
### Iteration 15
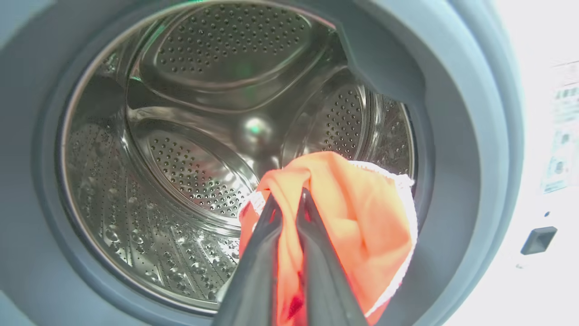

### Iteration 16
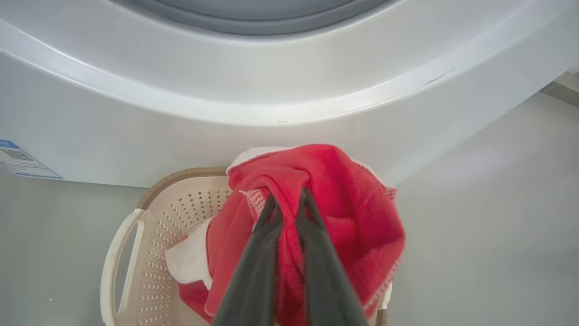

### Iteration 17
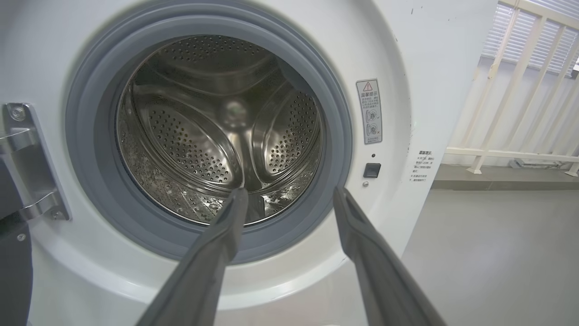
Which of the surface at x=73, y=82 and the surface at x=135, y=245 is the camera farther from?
surface at x=135, y=245
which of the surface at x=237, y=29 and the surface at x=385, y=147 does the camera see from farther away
surface at x=385, y=147
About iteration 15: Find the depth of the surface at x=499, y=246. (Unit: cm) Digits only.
15.5
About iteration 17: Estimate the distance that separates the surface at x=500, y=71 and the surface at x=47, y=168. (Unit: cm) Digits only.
196.1
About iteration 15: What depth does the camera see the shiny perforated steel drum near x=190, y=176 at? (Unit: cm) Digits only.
49.4
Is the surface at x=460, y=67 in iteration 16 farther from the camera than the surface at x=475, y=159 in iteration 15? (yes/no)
yes
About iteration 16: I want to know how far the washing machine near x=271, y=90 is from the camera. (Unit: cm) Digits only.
22.7
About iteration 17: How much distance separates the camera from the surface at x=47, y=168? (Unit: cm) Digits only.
23.7
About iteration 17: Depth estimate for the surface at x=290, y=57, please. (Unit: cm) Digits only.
23.6
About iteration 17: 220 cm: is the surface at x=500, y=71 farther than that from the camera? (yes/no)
no
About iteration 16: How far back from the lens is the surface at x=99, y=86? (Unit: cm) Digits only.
19.6
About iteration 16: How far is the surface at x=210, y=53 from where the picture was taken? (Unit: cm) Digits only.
19.1
